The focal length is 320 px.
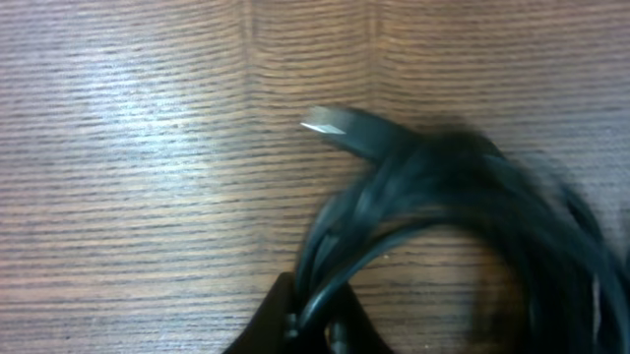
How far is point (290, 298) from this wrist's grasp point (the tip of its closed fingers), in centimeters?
1.7

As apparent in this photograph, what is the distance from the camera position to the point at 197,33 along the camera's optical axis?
9.5 centimetres

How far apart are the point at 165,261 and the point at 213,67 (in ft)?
0.20

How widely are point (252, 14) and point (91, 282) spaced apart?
0.10 m

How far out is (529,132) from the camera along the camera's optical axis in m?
0.09

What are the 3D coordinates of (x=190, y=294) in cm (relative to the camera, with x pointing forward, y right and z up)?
(10.2, -4.0, -3.8)

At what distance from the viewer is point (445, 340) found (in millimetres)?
98

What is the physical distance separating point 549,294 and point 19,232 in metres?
0.17

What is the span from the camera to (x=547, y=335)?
9.5 centimetres

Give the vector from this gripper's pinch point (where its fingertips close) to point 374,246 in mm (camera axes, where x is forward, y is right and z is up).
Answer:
(1, 19, 13)

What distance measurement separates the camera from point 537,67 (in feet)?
0.29

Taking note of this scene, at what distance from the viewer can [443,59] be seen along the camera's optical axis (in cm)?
9.1

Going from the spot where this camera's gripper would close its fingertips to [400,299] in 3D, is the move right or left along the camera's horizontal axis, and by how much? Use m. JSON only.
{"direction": "right", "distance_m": 0.027}

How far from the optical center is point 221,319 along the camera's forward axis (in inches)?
4.02

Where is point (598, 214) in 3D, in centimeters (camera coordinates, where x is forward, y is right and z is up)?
(9.3, 8.3, -1.1)

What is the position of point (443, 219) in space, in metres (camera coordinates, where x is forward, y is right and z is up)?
(0.094, 0.038, -0.012)

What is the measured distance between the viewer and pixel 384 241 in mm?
96

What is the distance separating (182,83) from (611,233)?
0.443ft

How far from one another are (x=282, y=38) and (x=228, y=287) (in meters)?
0.08

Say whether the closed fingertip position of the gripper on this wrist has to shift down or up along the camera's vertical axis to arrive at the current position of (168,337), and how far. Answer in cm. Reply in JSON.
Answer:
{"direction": "down", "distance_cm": 1.9}

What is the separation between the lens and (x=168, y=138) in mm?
98

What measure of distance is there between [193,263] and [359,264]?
0.172 ft
